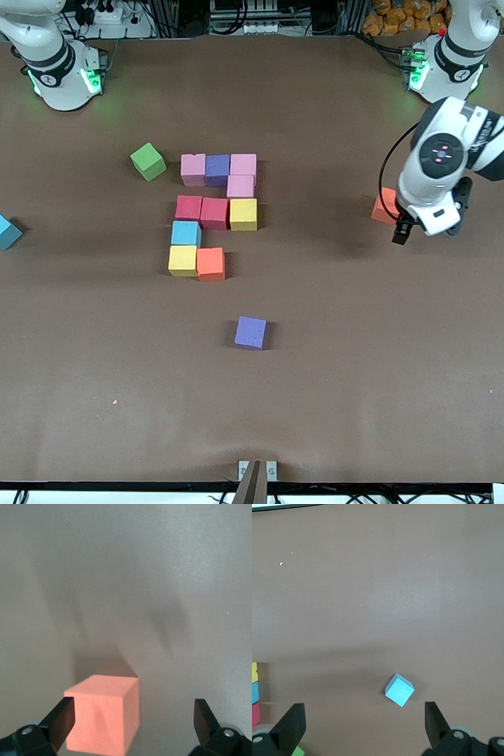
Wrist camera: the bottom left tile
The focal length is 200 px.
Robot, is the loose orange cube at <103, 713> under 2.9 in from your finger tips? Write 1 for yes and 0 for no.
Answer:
1
